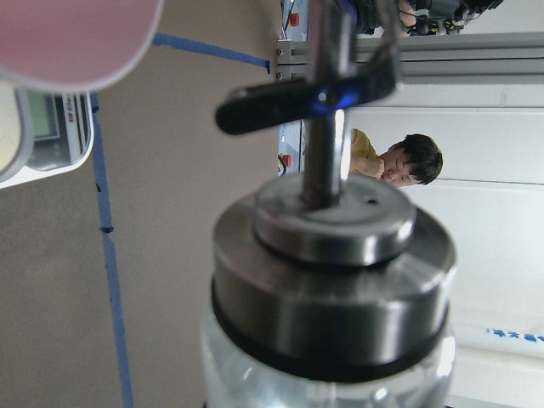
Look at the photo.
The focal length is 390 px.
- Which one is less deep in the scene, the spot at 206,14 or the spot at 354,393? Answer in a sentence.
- I'd say the spot at 354,393.
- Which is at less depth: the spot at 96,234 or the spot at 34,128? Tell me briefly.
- Looks like the spot at 34,128.
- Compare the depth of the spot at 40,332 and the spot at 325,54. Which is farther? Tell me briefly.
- The spot at 40,332, by depth.
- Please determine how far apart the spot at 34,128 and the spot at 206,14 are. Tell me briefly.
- roughly 24.1 centimetres
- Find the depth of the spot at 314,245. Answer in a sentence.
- The depth is 17.0 centimetres.
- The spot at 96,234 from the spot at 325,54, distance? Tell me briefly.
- 18.2 centimetres
